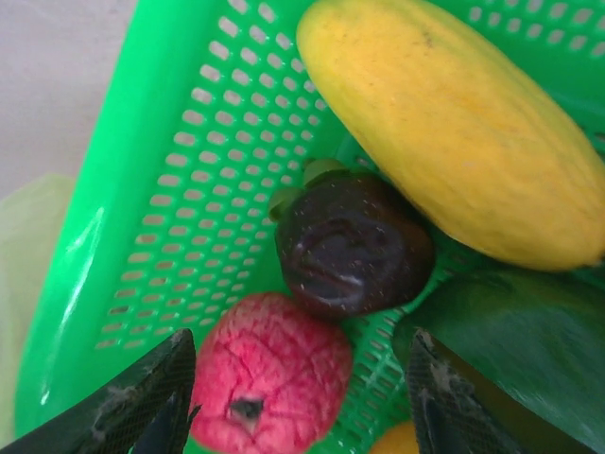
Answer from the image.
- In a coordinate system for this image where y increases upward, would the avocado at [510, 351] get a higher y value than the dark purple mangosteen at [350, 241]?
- no
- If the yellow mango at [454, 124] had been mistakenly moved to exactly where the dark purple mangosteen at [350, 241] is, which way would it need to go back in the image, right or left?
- right
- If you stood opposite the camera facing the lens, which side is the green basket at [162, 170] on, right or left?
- right
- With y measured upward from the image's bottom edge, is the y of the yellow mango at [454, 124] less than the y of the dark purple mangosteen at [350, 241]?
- no
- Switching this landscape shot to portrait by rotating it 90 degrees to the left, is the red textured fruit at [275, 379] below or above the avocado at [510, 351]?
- below
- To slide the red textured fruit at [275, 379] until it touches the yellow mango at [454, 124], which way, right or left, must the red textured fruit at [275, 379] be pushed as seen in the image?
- right
